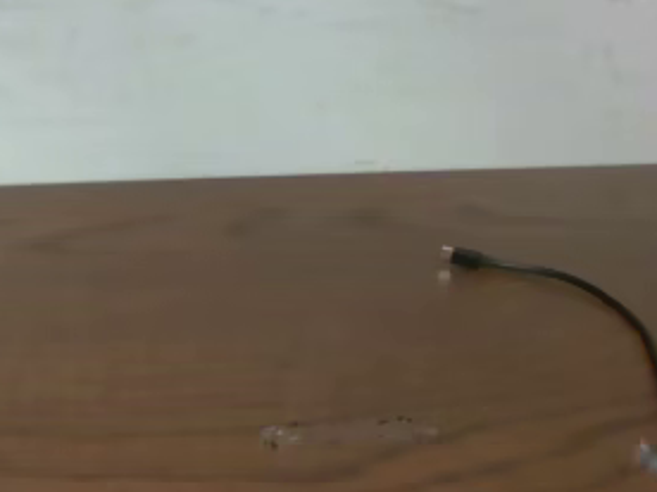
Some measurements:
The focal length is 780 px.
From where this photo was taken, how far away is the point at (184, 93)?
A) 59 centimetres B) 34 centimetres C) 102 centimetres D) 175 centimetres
A
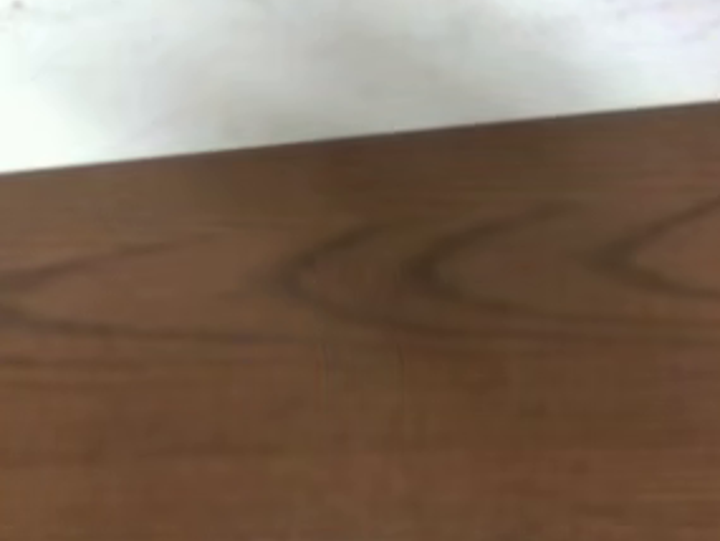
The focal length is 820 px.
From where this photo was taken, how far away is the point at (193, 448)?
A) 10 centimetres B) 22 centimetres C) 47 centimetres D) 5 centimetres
C
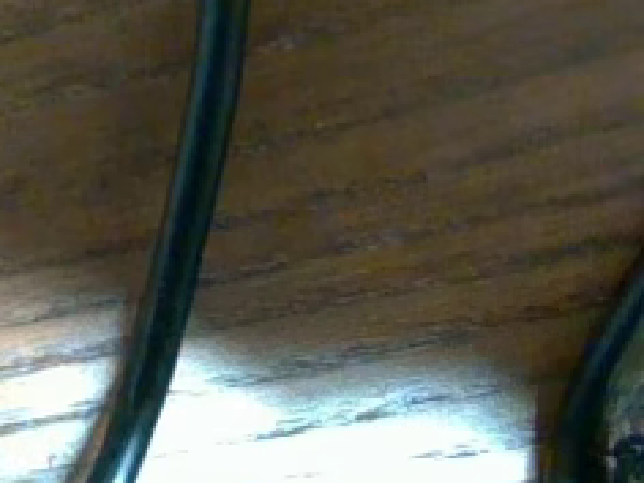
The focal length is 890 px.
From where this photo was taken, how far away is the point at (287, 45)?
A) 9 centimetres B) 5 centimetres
A
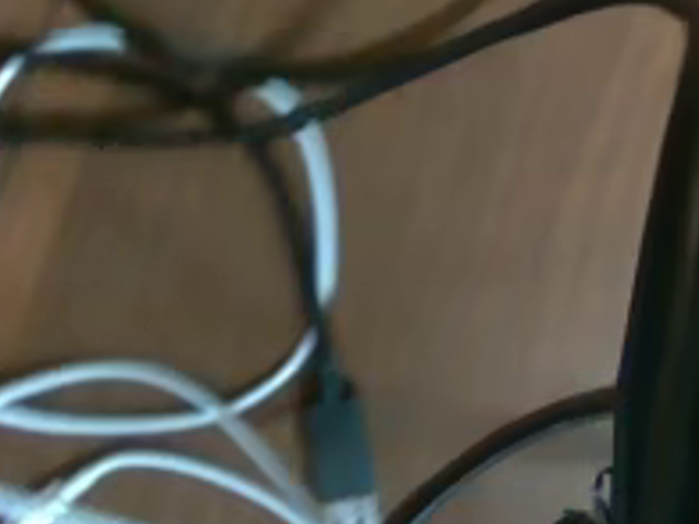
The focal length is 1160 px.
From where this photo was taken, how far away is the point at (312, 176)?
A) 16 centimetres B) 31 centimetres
B
